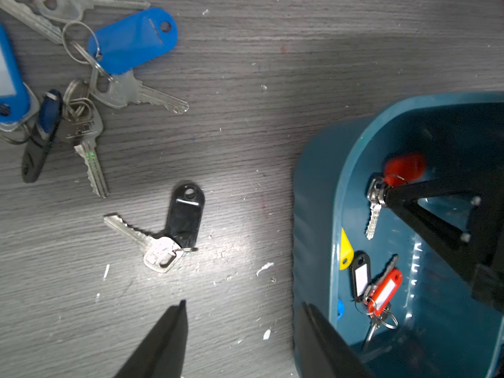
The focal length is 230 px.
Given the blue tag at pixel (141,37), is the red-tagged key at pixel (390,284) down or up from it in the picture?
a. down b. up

a

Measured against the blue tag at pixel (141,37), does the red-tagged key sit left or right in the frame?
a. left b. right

b

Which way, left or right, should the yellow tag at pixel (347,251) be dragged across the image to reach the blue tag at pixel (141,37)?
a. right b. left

b

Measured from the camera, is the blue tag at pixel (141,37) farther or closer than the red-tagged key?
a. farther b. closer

b

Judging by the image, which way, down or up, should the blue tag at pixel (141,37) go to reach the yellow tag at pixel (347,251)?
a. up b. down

b

